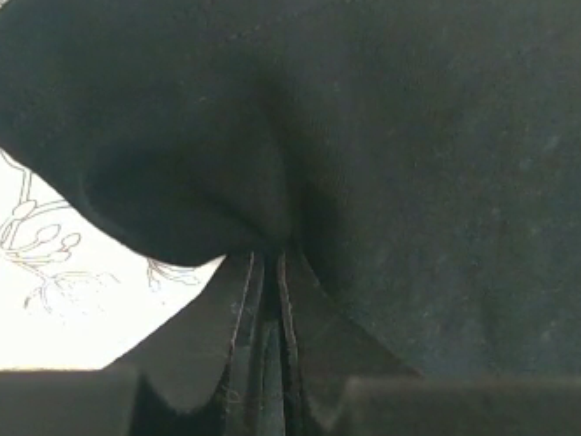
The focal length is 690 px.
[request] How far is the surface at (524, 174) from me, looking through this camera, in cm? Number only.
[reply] 15.4
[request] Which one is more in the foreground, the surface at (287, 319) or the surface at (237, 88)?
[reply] surface at (287, 319)
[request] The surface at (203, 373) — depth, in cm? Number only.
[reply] 7.9
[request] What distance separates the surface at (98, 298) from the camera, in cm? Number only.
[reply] 15.0
